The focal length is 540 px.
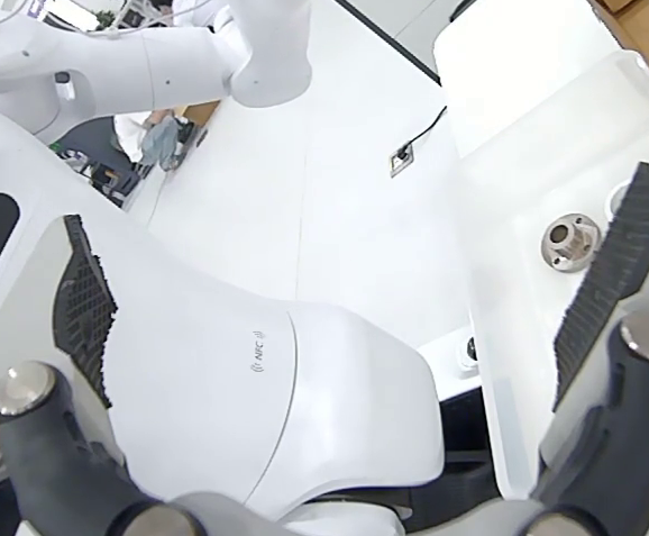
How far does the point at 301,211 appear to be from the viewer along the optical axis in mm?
2723

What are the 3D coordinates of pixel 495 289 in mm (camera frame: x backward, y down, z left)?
(-465, 20, -142)

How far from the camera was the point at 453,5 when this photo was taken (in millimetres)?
985

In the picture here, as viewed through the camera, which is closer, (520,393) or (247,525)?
(247,525)

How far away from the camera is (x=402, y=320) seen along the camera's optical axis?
175.0 centimetres

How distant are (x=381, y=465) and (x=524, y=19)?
1.879ft

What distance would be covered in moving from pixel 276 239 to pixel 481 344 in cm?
244.7

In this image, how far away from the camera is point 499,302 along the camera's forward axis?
460 millimetres

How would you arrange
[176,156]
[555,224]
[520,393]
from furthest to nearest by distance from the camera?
[176,156], [555,224], [520,393]

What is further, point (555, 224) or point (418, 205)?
point (418, 205)

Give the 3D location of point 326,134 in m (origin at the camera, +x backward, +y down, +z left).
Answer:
(-2.816, -0.698, 0.033)

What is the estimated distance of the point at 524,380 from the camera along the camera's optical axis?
1.415 feet

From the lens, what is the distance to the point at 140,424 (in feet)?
1.390

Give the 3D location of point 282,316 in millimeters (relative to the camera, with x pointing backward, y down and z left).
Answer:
(-534, 46, 46)

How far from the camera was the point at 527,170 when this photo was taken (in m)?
0.514

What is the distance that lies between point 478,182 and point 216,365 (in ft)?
0.954

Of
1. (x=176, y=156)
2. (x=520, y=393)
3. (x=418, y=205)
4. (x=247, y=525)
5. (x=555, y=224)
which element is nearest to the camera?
(x=247, y=525)

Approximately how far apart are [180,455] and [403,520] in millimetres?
273

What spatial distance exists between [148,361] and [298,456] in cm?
15.2

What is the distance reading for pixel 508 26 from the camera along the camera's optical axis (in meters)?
0.698

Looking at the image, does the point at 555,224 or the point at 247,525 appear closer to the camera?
the point at 247,525

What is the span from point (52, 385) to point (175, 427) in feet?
1.245

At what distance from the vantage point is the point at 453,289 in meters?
1.603
